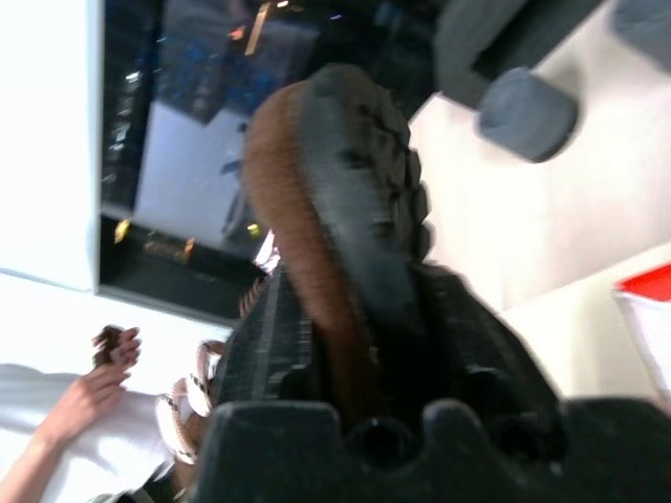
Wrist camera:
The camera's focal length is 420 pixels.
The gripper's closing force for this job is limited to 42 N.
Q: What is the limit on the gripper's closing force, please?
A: 42 N
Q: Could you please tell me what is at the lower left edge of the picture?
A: It is a person's bare forearm and hand.
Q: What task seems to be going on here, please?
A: Picking up or handling a shoe
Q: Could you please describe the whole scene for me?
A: A gripper at the bottom of the view is holding a dark shoe with a brown strip along it, in front of a pale surface. Dark grey blocks stand at the upper right, and a red and white item is at the right edge. On the left there are a person's arm and hand, and a dark glassy area with reflections and small lights.
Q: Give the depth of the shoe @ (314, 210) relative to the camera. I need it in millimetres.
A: 70 millimetres
